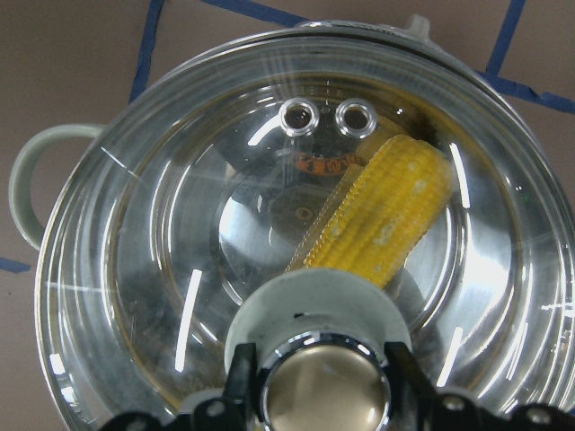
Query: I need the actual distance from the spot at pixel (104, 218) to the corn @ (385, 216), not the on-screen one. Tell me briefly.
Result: 13.9 cm
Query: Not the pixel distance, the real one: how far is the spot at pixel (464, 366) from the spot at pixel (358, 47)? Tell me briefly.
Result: Estimated: 17.7 cm.
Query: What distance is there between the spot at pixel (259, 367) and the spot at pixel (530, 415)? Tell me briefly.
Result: approx 7.9 cm
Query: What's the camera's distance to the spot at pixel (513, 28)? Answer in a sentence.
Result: It's 29.1 cm away.
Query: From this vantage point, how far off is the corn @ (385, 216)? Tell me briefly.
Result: Somewhere near 21.7 cm.
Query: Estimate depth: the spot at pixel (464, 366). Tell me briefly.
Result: 23.0 cm.
